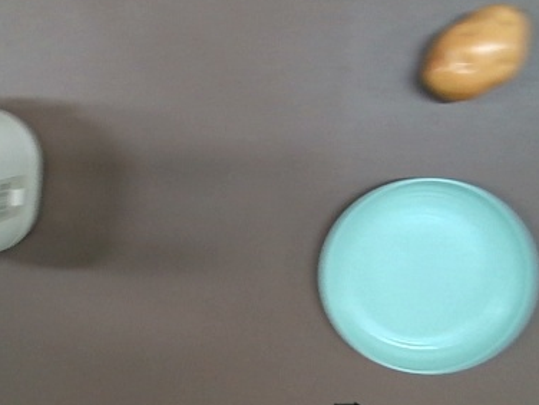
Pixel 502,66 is 4.2 cm above the table.
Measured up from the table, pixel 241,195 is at 0.0 cm.
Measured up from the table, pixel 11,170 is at 8.4 cm.
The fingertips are 43.3 cm off the table.
